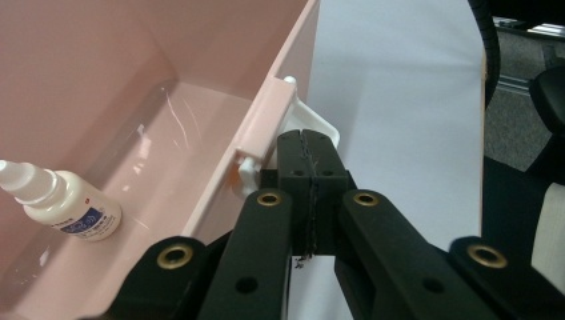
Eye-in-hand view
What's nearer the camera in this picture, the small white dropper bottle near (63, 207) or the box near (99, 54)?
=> The small white dropper bottle, I think.
